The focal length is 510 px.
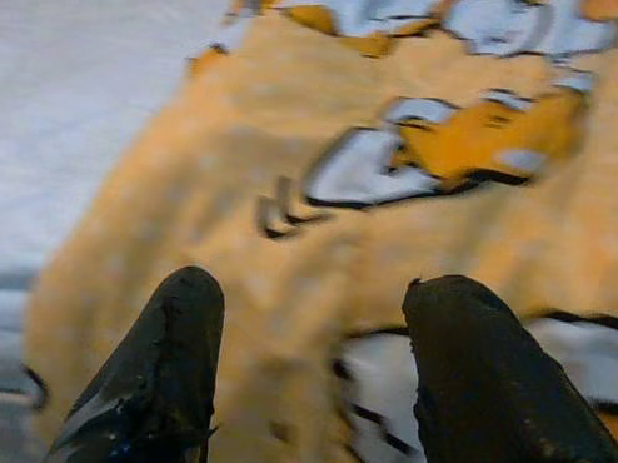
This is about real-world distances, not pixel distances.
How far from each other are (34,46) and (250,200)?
449 mm

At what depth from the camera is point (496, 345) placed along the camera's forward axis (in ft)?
0.24

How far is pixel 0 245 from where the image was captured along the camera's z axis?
32.6 centimetres

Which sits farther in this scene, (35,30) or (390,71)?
(35,30)

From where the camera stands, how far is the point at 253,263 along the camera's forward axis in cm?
27.3

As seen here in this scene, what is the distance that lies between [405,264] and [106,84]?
0.37 meters

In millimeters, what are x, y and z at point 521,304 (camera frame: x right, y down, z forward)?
(109, 38, 268)

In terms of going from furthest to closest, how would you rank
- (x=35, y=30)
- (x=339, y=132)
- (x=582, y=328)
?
1. (x=35, y=30)
2. (x=339, y=132)
3. (x=582, y=328)

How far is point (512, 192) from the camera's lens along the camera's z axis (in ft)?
1.00

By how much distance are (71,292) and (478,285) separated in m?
0.24

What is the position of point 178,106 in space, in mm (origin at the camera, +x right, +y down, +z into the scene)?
(-80, -75, 308)

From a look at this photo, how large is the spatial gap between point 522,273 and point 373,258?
78mm

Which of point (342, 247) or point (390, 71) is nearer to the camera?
point (342, 247)

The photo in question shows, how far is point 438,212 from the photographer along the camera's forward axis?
0.950ft

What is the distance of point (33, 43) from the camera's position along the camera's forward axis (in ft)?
1.94

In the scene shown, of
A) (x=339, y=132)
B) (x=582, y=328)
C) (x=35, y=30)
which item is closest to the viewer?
(x=582, y=328)

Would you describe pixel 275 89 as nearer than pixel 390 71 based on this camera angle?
Yes

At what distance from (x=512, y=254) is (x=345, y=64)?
208 millimetres

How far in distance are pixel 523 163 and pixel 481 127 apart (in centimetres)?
4.5

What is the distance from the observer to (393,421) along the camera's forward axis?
27.9cm

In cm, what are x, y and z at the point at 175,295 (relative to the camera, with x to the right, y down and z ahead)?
(-2.3, 1.1, 8.8)

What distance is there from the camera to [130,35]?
23.49 inches

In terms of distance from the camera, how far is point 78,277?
27.2cm
